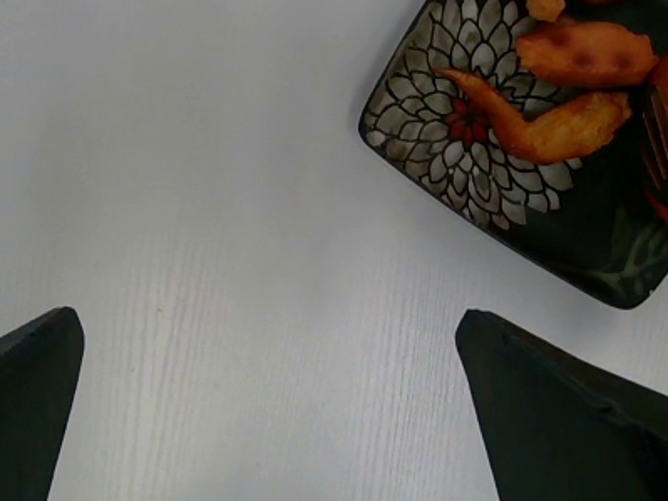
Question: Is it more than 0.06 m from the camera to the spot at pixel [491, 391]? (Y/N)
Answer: Y

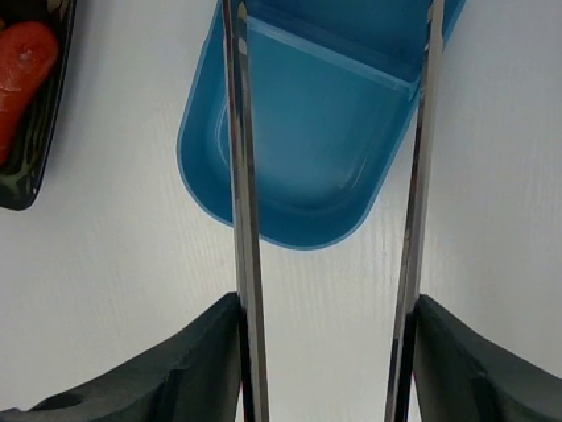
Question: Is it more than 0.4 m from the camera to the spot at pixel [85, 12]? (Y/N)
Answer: N

